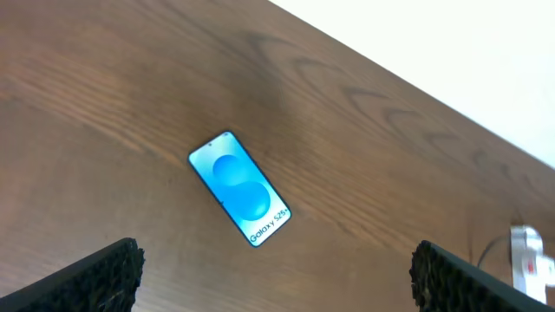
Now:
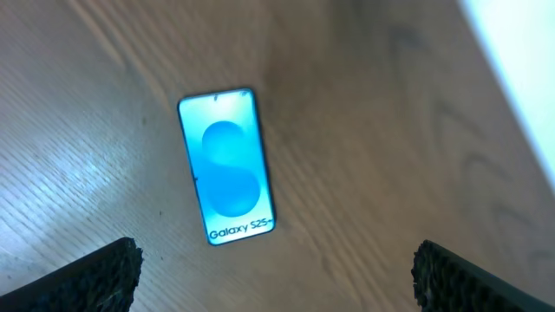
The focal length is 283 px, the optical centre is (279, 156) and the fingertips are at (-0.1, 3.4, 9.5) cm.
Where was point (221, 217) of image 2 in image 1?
[251, 222]
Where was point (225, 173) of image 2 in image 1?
[240, 190]
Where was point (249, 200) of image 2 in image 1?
[264, 201]
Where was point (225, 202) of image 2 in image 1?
[249, 210]
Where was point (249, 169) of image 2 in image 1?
[254, 180]
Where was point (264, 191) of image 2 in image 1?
[271, 191]
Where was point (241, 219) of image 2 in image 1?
[266, 218]
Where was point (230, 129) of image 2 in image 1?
[228, 159]
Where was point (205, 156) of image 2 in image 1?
[221, 183]
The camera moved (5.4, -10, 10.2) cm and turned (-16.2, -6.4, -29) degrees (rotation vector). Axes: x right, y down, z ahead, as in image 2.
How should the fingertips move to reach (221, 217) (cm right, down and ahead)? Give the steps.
In image 1: (251, 222)
Lens distortion: small
With the camera's turn undone = (251, 222) rotated by (16.2, 6.4, 29) degrees = (274, 130)
Parallax in y = 130 - 217 = -87 px
Pixels from centre = 130 - 156 = -26 px
Depth = (focal length * move down - pixels from centre * move ahead) / parallax = (283 * (-10) - (-26) * 10.2) / (-87) = (-2830 - (-265.2)) / (-87) = -2564.8 / (-87) = 29.5 cm
Right of the camera = (x - centre x) * depth / focal length = (221 - 279) * 29.5 / 283 = -6.0 cm
Down from the camera = (y - centre y) * depth / focal length = (217 - 156) * 29.5 / 283 = 6.4 cm
Offset = (right, down, depth) - fingertips = (-6.0, 6.4, 29.5) - (-0.1, 3.4, 9.5) = (-5.9, 3.0, 20.0) cm
Between the fingers? no
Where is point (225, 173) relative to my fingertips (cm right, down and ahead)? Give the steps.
In image 1: (240, 190)
Lens distortion: small
With the camera's turn undone = (240, 190) rotated by (16.2, 6.4, 29) degrees = (279, 97)
Parallax in y = 97 - 173 = -76 px
Pixels from centre = 97 - 156 = -59 px
Depth = (focal length * move down - pixels from centre * move ahead) / parallax = (283 * (-10) - (-59) * 10.2) / (-76) = (-2830 - (-601.8)) / (-76) = -2228.2 / (-76) = 29.3 cm
Right of the camera = (x - centre x) * depth / focal length = (225 - 279) * 29.3 / 283 = -5.6 cm
Down from the camera = (y - centre y) * depth / focal length = (173 - 156) * 29.3 / 283 = 1.8 cm
Offset = (right, down, depth) - fingertips = (-5.6, 1.8, 29.3) - (-0.1, 3.4, 9.5) = (-5.5, -1.6, 19.8) cm
Between the fingers? no
